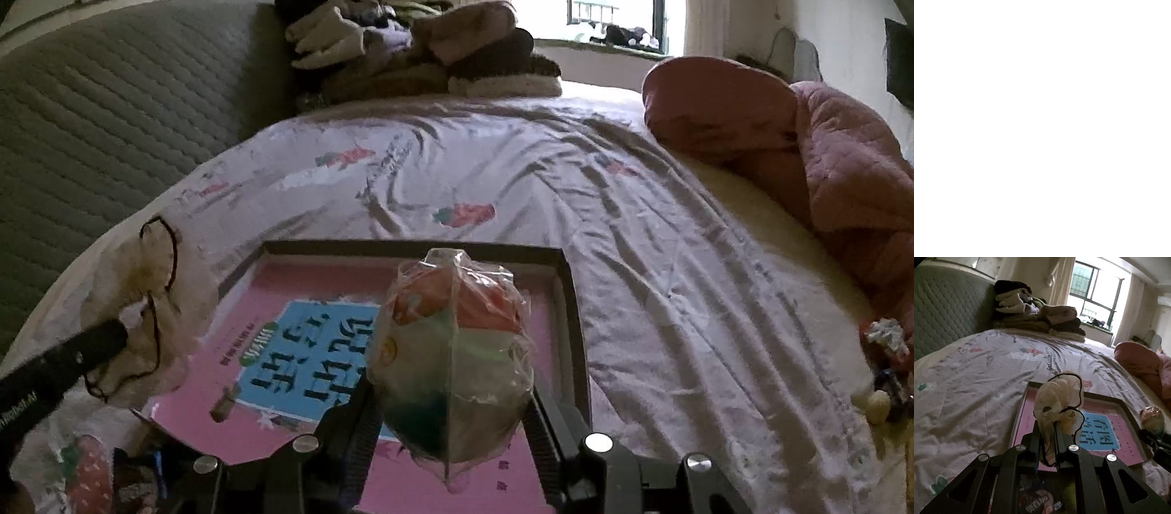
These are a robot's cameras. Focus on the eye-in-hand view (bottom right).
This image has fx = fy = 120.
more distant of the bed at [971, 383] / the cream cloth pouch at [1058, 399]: the bed
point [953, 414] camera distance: 20.2 centimeters
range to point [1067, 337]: 109.1 centimeters
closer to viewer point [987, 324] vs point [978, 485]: point [978, 485]
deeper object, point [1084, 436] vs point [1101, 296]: point [1101, 296]
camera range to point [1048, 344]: 71.0 centimeters
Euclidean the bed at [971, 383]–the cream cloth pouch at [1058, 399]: 28.1 centimeters
